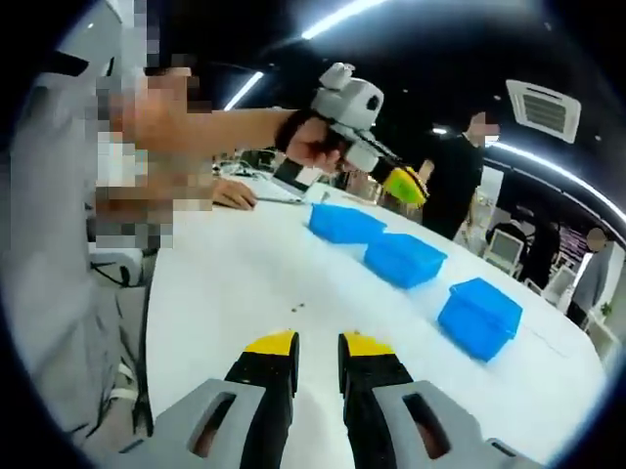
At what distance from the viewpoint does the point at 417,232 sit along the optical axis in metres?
0.864

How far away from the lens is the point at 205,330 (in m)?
0.140

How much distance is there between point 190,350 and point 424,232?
3.371ft

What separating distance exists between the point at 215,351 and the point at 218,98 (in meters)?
4.661

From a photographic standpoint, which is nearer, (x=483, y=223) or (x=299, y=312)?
(x=299, y=312)

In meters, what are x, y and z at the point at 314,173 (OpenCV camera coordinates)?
(-0.013, -0.217, 0.693)

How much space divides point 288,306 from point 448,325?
0.211m

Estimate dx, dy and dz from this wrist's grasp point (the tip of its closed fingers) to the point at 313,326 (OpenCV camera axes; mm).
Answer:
(-16, 33, 59)

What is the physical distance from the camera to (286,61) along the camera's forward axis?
246.7 cm

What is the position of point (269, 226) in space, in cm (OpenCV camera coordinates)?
(-10.1, -2.0, 42.2)

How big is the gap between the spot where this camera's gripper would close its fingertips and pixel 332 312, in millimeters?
92

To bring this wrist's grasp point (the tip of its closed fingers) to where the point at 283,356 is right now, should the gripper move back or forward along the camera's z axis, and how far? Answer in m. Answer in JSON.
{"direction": "back", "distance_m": 0.048}

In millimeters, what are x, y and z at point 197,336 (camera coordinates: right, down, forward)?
(-97, 81, 131)

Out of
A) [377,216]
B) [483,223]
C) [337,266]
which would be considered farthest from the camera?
[483,223]

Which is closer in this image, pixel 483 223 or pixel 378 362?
pixel 378 362

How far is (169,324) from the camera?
0.127 metres

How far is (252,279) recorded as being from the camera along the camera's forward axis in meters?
0.232

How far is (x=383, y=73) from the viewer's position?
7.226 feet

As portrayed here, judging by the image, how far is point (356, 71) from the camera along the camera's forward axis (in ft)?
7.855

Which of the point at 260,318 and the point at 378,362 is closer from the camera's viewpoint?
the point at 378,362

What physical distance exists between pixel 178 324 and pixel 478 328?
318mm

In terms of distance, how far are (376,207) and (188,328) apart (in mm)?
1270

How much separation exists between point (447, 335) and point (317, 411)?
0.657ft

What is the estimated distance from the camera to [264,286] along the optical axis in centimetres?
22.6

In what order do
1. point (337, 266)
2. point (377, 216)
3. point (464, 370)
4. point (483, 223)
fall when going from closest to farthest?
point (464, 370) → point (337, 266) → point (377, 216) → point (483, 223)

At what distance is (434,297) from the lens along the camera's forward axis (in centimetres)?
30.3

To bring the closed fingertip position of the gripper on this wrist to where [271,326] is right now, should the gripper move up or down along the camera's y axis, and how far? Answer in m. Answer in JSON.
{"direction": "down", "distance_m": 0.027}
